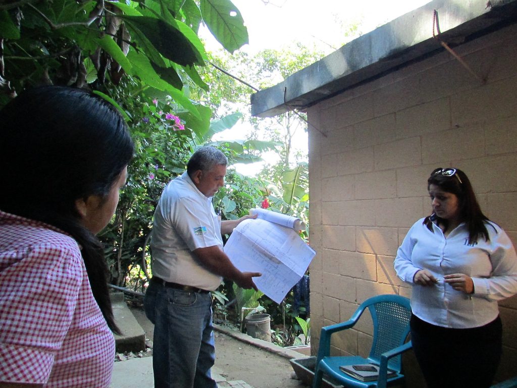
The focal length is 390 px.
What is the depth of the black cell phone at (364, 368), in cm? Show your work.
Edges: (352, 367), (376, 368)
Physical size parallel to the image plane ≈ 16.6 cm
Size in the image = √((376 − 352)² + (368 − 367)²) = 24 px
Distance = focal length × physical size / size in the image = 390 × 16.6 / 24 = 269.8 cm
